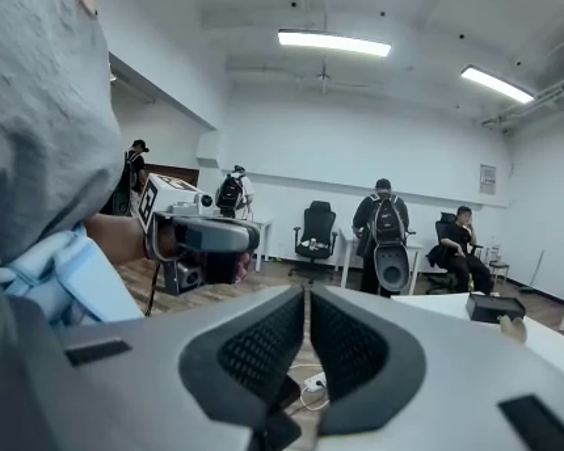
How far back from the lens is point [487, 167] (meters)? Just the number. 2.491
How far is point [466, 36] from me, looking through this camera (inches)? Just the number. 42.0
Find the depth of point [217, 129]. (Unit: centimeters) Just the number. 295.5
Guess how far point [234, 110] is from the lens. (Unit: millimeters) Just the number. 3075
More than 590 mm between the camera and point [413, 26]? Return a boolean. true
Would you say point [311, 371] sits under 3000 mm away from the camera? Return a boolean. true
